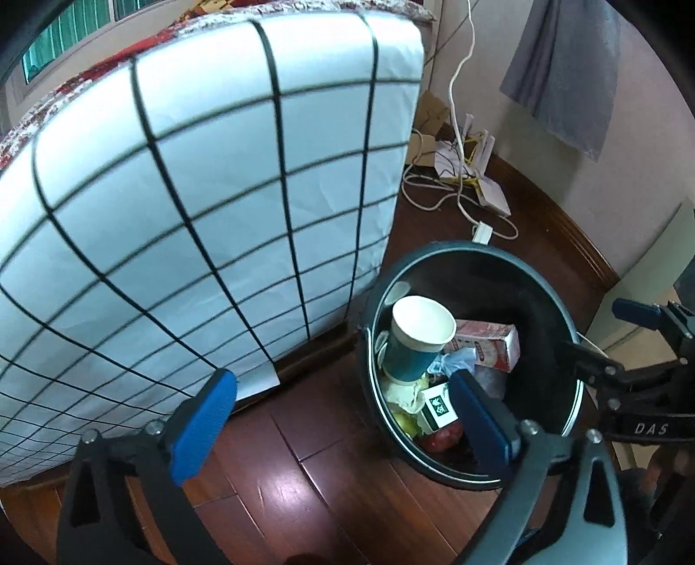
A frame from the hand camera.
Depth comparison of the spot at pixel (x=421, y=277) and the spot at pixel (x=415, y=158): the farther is the spot at pixel (x=415, y=158).
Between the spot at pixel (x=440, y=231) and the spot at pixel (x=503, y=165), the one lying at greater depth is the spot at pixel (x=503, y=165).
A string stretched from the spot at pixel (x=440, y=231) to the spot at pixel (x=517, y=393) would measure 42 cm.
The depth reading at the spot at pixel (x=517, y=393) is 27 cm.
